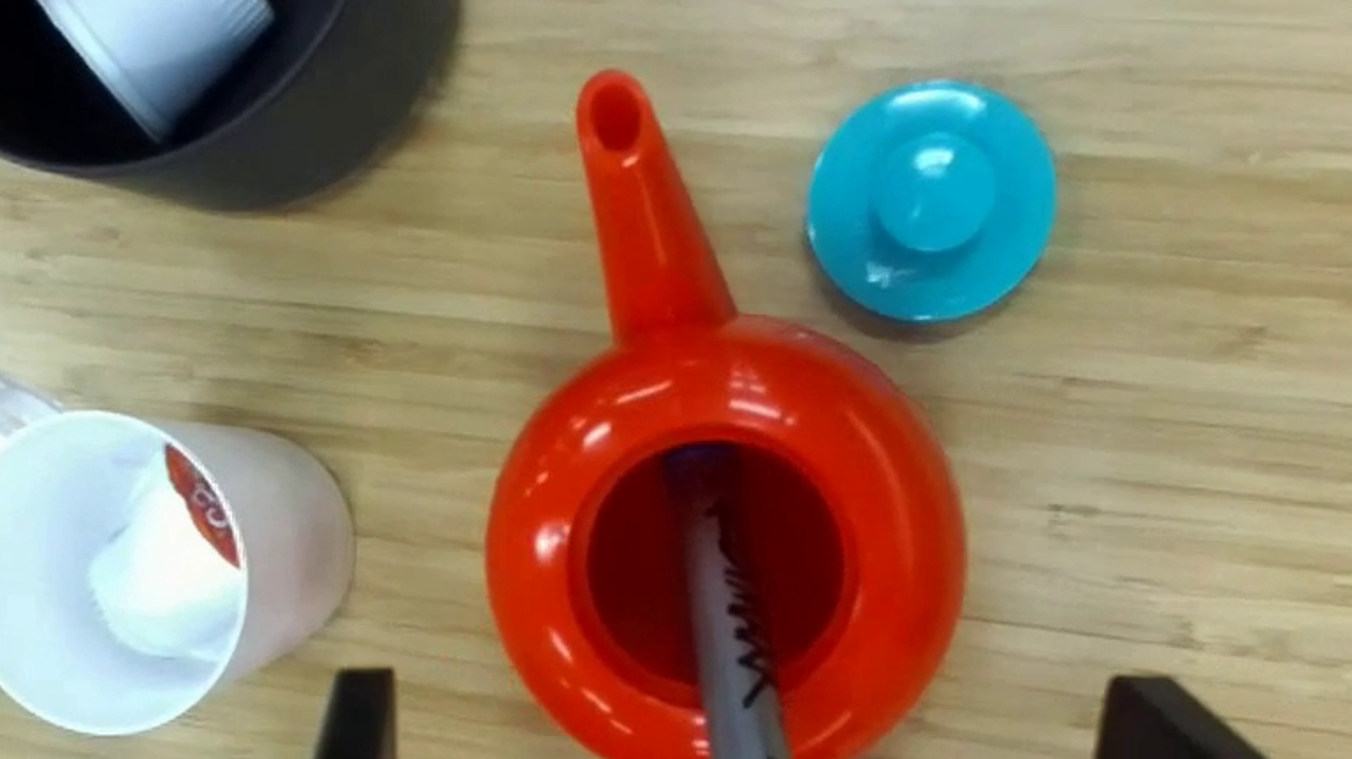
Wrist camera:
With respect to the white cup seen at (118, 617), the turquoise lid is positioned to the right in the frame.
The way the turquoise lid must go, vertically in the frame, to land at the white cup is down.
